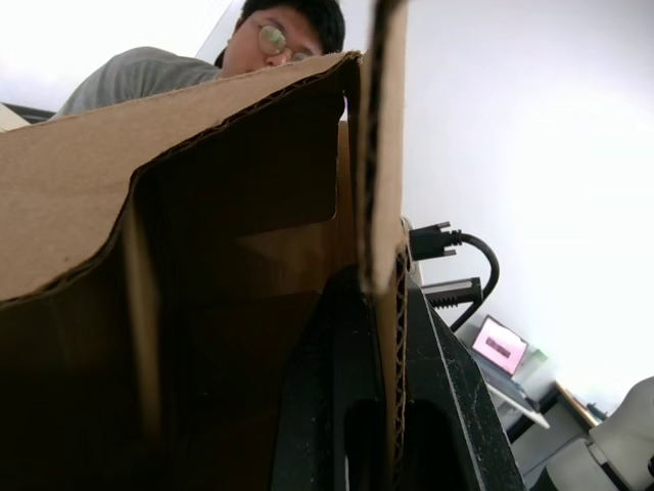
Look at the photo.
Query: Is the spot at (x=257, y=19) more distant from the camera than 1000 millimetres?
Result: No.
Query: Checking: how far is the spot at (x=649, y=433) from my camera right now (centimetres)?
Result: 29.6 centimetres.
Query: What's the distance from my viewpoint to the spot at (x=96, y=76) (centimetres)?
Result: 87.0 centimetres.
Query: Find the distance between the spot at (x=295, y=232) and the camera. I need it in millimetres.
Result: 135 millimetres.
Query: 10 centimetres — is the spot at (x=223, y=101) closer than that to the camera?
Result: Yes.
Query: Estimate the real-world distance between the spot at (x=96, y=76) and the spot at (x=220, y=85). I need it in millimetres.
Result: 1003 millimetres.
